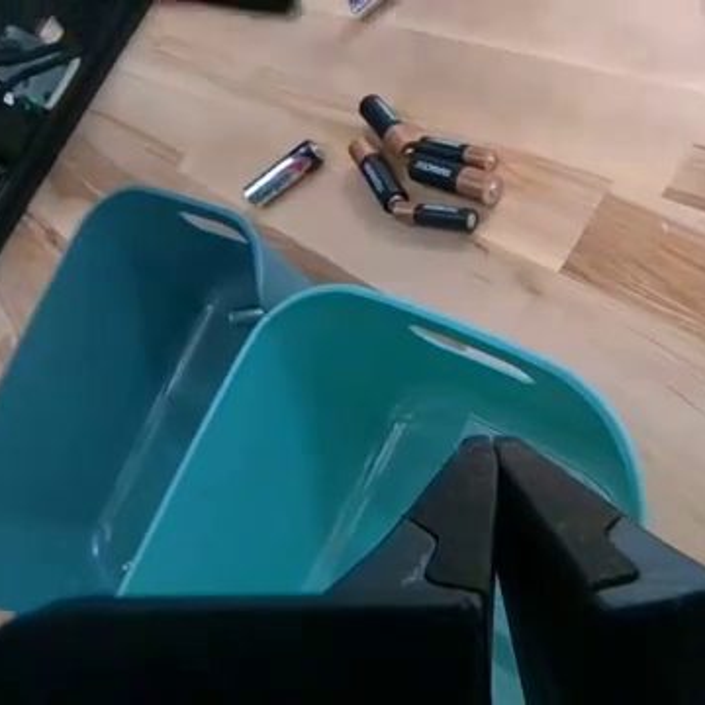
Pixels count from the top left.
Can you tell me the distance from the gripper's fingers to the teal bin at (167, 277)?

~272mm

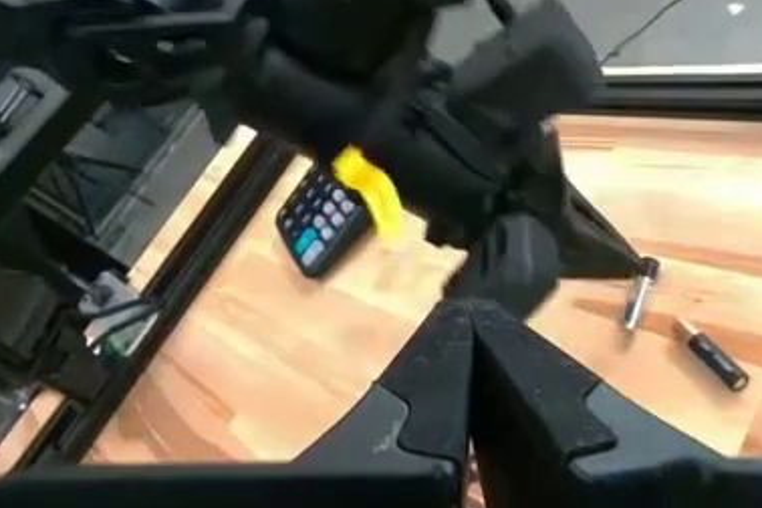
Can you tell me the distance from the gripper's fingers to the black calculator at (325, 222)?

~448mm

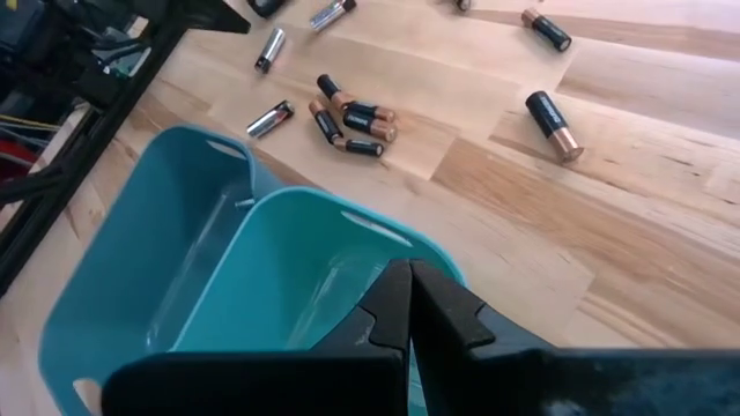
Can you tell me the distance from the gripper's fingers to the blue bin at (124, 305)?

~311mm

